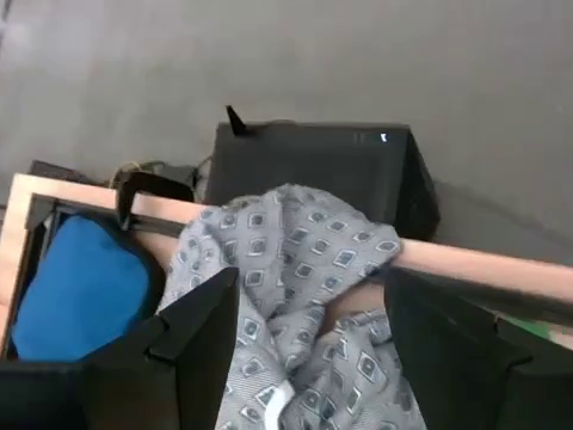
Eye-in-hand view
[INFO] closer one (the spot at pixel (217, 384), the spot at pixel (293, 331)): spot at pixel (217, 384)
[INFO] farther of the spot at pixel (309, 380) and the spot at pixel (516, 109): spot at pixel (516, 109)
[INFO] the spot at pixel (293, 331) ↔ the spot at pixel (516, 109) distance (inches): 43.8
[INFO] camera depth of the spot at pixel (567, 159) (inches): 41.8
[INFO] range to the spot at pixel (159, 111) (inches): 69.7
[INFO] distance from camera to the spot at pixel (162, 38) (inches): 73.3
